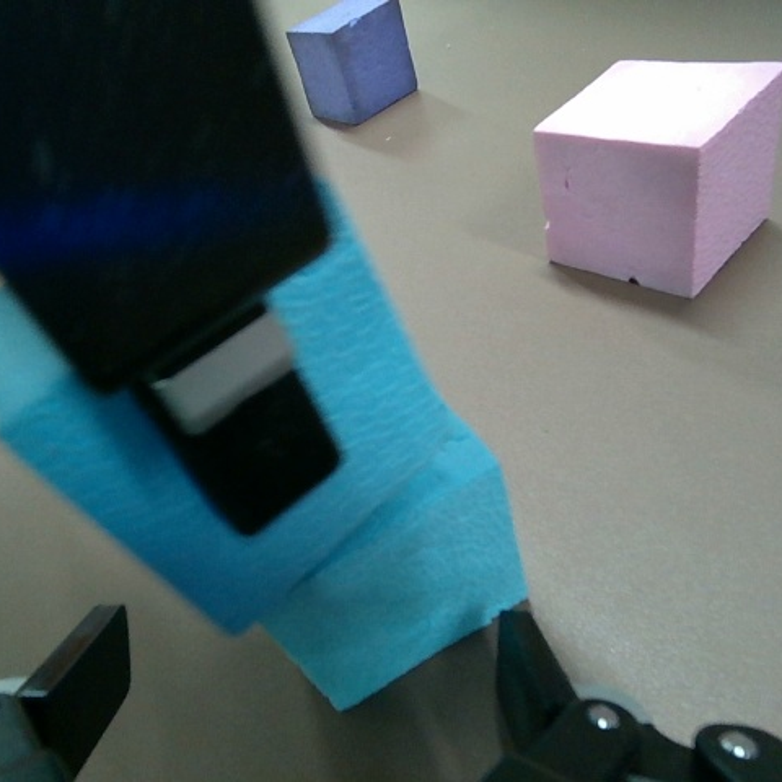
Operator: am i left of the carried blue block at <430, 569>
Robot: Yes.
